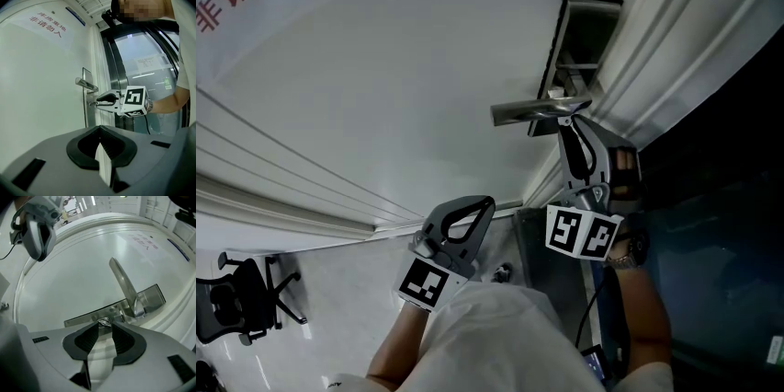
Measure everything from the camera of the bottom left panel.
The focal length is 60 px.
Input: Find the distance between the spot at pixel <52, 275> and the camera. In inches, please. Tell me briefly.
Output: The distance between the lens and the spot at pixel <52, 275> is 10.2 inches.
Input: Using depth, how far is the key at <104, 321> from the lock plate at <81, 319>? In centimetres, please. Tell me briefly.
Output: From the key at <104, 321> to the lock plate at <81, 319> it is 6.9 centimetres.
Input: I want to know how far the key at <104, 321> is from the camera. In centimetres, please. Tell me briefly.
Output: Relative to the camera, the key at <104, 321> sits at a depth of 14.0 centimetres.
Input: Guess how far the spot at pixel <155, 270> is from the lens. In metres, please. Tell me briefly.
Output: The spot at pixel <155, 270> sits 0.150 metres from the camera.
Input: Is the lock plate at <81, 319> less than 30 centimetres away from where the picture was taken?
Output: yes
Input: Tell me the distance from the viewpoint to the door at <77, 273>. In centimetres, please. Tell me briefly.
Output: The door at <77, 273> sits 22.0 centimetres from the camera.
